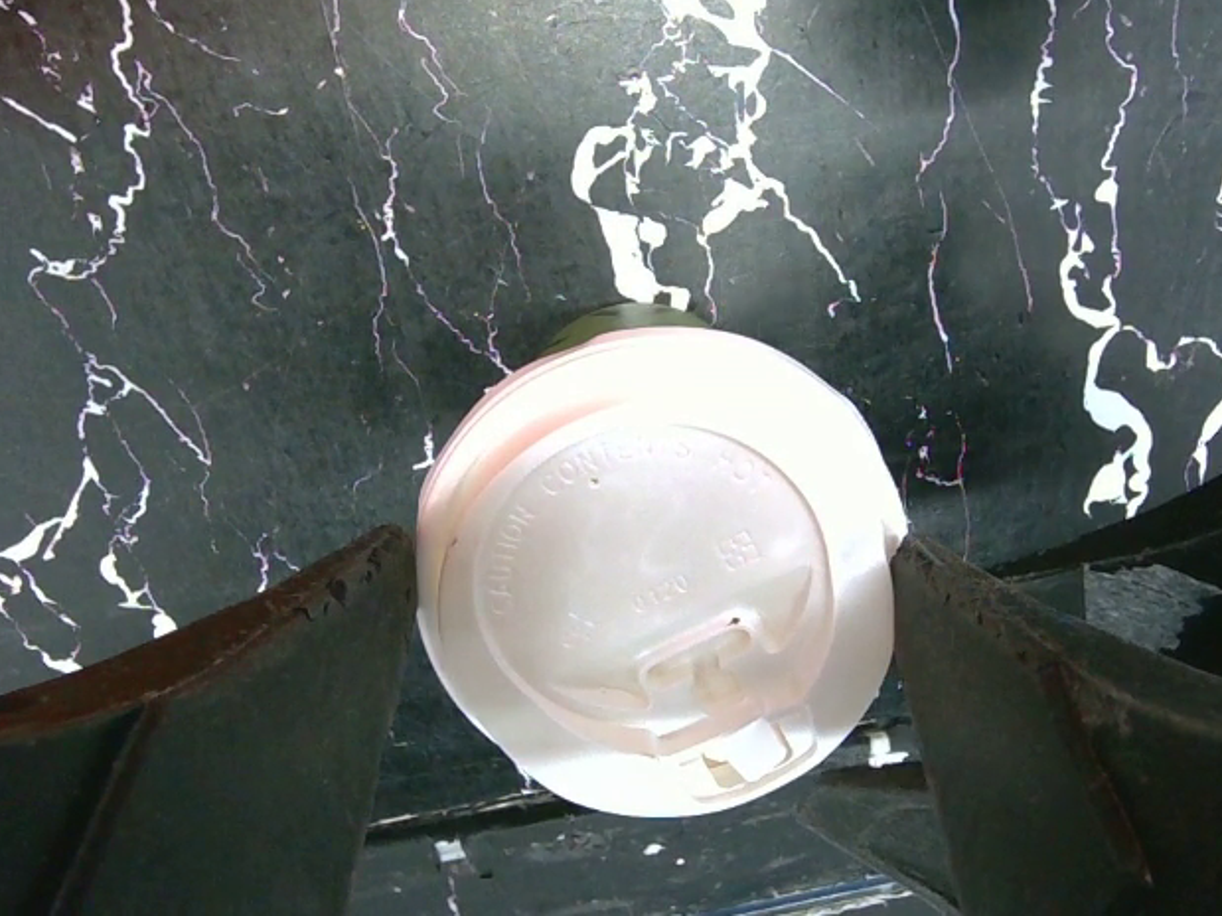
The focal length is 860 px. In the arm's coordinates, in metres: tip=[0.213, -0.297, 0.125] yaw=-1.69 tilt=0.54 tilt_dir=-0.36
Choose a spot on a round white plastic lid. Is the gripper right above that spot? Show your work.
Round white plastic lid: pixel (664, 520)
Spot straight below the gripper: (650, 551)
Offset right in the picture ≈ 0.002 m
Offset up in the picture ≈ 0.009 m
Picture right, in the arm's axes = (cos(yaw), sin(yaw)) = (cos(-1.69), sin(-1.69)) = (-0.119, -0.993)
Picture up, in the arm's axes = (-sin(yaw), cos(yaw)) = (0.993, -0.119)
Move = offset right × picture right + offset up × picture up = 0.002 × (-0.119, -0.993) + 0.009 × (0.993, -0.119) = (0.009, -0.003) m
Goal = tip + move = (0.213, -0.297) + (0.009, -0.003) = (0.222, -0.300) m
Length of the move = √(0.009² + (-0.003)²) = 0.009 m
Lined up (within 0.02 m)? 0.009 < 0.02, so yes
